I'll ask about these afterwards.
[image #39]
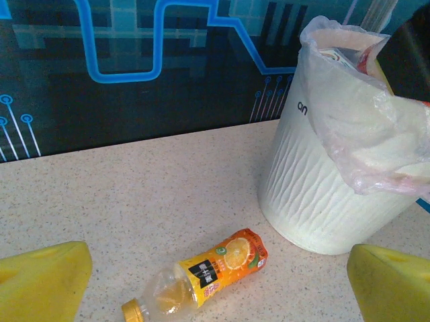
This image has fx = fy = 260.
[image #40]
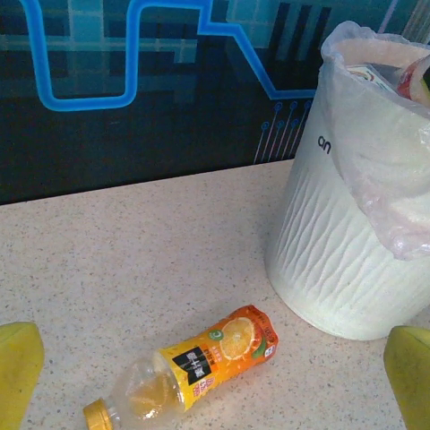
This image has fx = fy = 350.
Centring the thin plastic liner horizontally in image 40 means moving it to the left.
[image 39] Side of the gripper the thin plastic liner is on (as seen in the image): right
